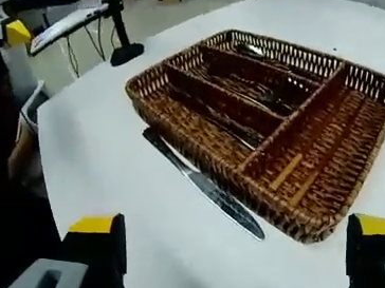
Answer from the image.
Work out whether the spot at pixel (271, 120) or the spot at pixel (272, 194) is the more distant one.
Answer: spot at pixel (271, 120)
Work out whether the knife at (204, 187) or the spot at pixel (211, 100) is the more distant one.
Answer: spot at pixel (211, 100)
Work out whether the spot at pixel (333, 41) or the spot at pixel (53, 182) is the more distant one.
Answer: spot at pixel (333, 41)
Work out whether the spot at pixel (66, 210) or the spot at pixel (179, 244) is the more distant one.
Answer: spot at pixel (66, 210)
